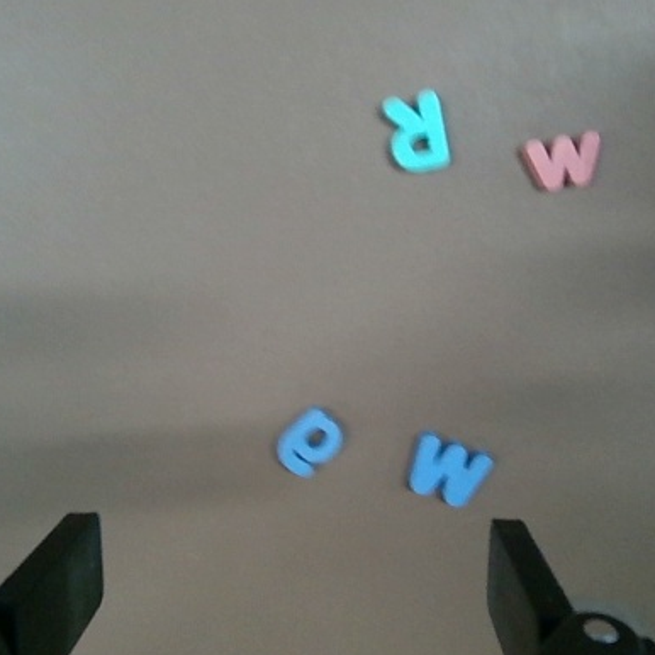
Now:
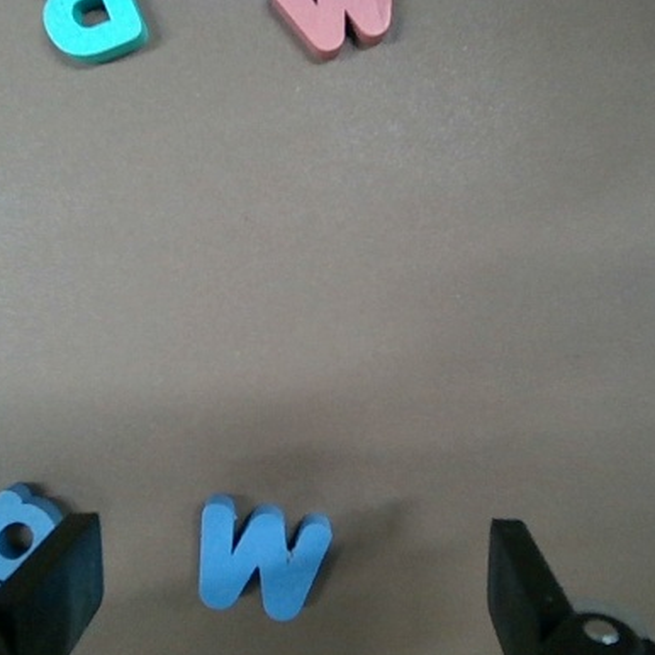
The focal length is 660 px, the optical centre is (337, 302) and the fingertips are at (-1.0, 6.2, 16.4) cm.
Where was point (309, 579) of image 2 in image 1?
[473, 487]
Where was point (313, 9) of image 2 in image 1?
[547, 163]
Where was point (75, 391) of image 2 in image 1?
[364, 358]
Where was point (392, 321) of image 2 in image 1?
[553, 349]
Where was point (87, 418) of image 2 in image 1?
[367, 374]
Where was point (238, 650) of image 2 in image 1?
[423, 518]
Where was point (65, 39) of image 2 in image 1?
[401, 156]
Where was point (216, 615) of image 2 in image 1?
[416, 496]
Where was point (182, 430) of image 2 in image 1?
[418, 391]
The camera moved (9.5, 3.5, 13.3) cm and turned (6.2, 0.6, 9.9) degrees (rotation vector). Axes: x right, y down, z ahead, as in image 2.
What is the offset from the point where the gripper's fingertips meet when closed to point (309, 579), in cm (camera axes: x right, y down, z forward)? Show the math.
Match in image 1: (473, 487)
Lens distortion: small
With the camera's turn undone = (473, 487) rotated by (-6.2, -0.6, -9.9) degrees = (508, 539)
Shift in x = 508 - 309 = 199 px
Pixels from centre = 508 - 337 = 171 px
Depth = (focal length × move right - pixels from centre × move ahead) / shift = (660 × 9.5 - 171 × 13.3) / 199 = (6270 - 2274.3) / 199 = 3995.7 / 199 = 20.1 cm
Right of the camera = (x - centre x) × depth / focal length = (309 - 337) × 20.1 / 660 = -0.9 cm
Down from the camera = (y - centre y) × depth / focal length = (579 - 302) × 20.1 / 660 = 8.4 cm
From the fingertips = (right, down, depth) - fingertips = (-0.9, 8.4, 20.1) - (-1.0, 6.2, 16.4) = (0.1, 2.2, 3.7) cm
Between the fingers? no
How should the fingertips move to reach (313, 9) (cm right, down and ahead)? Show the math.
Match in image 1: (547, 163)
Lens distortion: small
With the camera's turn undone = (547, 163) rotated by (-6.2, -0.6, -9.9) degrees = (515, 204)
Shift in x = 515 - 313 = 202 px
Pixels from centre = 515 - 337 = 178 px
Depth = (focal length × move right - pixels from centre × move ahead) / shift = (660 × 9.5 - 178 × 13.3) / 202 = (6270 - 2367.4) / 202 = 3902.6 / 202 = 19.3 cm
Right of the camera = (x - centre x) × depth / focal length = (313 - 337) × 19.3 / 660 = -0.7 cm
Down from the camera = (y - centre y) × depth / focal length = (9 - 302) × 19.3 / 660 = -8.6 cm
From the fingertips = (right, down, depth) - fingertips = (-0.7, -8.6, 19.3) - (-1.0, 6.2, 16.4) = (0.3, -14.8, 2.9) cm
Between the fingers? no
